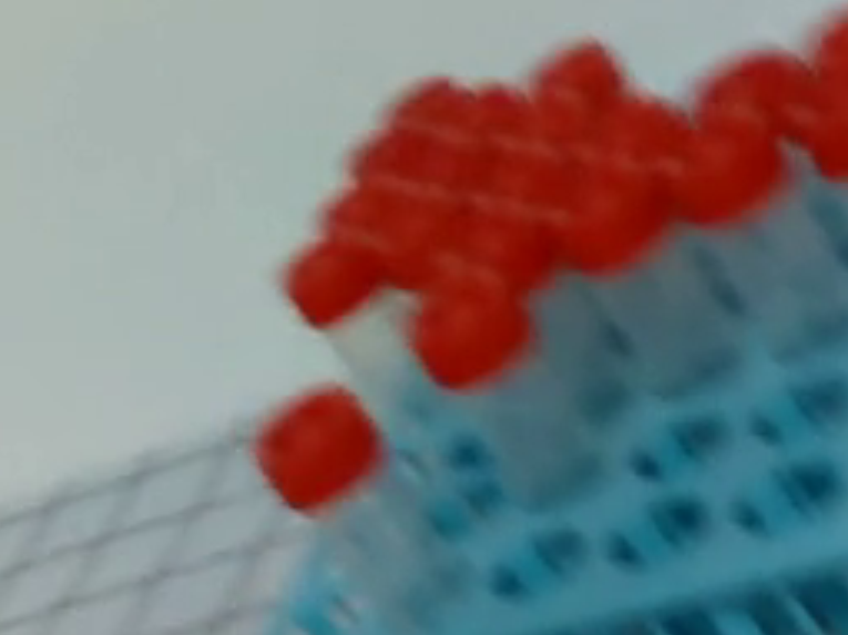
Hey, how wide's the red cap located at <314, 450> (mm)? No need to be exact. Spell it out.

Twenty-five millimetres

